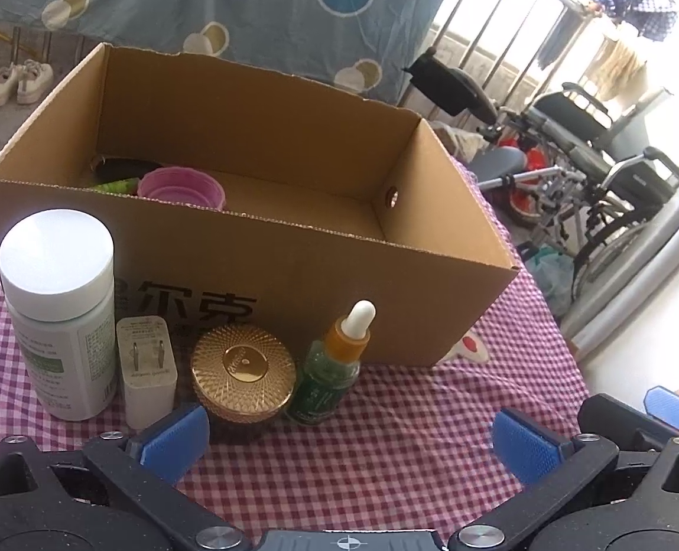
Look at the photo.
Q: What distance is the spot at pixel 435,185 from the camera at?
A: Roughly 36.0 cm.
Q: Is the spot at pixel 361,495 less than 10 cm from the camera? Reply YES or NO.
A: NO.
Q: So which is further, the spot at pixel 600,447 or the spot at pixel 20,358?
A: The spot at pixel 20,358.
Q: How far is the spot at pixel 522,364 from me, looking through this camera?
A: Roughly 37.9 cm.
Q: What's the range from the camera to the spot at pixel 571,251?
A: Roughly 132.1 cm.
